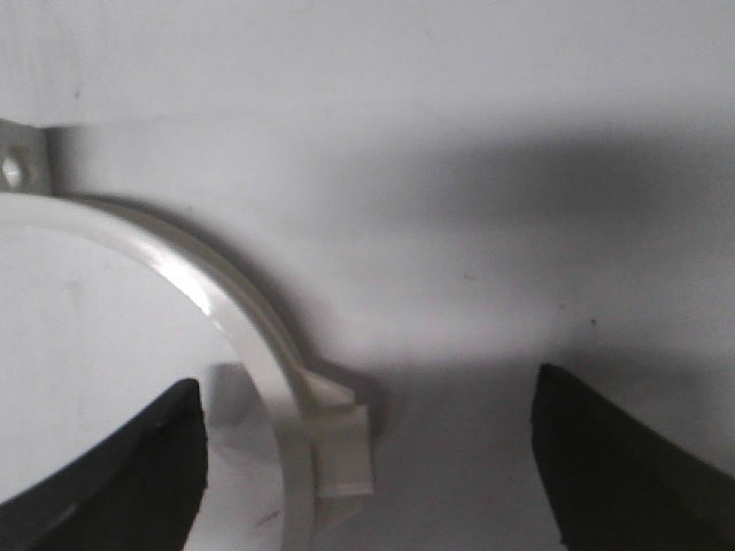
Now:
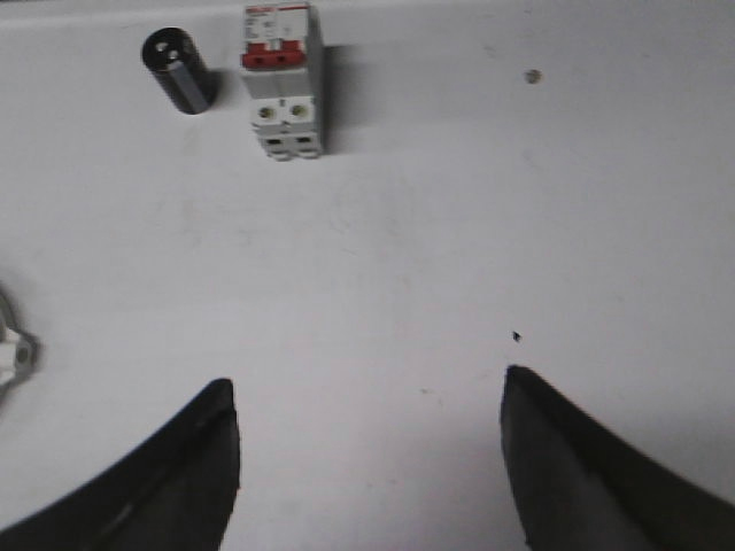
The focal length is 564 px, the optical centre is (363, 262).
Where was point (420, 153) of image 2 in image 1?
out of view
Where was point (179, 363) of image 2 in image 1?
out of view
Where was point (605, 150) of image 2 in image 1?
out of view
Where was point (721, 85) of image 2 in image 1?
out of view
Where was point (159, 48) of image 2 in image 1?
out of view
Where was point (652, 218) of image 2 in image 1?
[664, 101]
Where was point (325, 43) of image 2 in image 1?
out of view
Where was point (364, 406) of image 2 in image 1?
out of view
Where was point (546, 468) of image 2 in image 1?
on the gripper
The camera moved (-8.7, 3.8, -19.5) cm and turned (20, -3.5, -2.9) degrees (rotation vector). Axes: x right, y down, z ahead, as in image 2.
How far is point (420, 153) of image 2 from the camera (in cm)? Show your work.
Same point in image 1: out of view, so can't triangulate
Depth: about 34.8 cm
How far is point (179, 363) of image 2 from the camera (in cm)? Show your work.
Same point in image 1: out of view, so can't triangulate
Depth: about 32.1 cm
